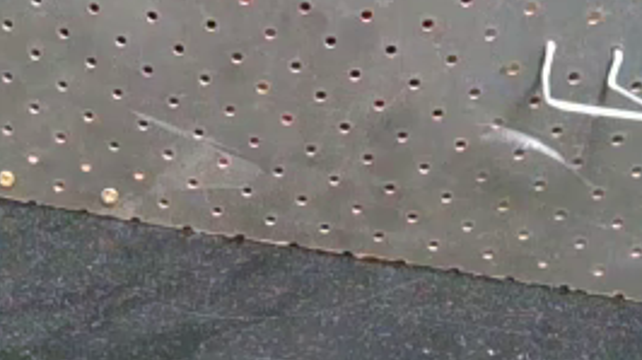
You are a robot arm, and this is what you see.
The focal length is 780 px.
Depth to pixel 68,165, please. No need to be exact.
37 centimetres
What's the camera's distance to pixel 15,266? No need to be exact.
33 centimetres
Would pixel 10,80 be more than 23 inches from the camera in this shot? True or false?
false
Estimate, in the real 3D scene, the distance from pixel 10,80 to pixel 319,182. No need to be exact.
15 centimetres
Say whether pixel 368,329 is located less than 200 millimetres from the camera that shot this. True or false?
false
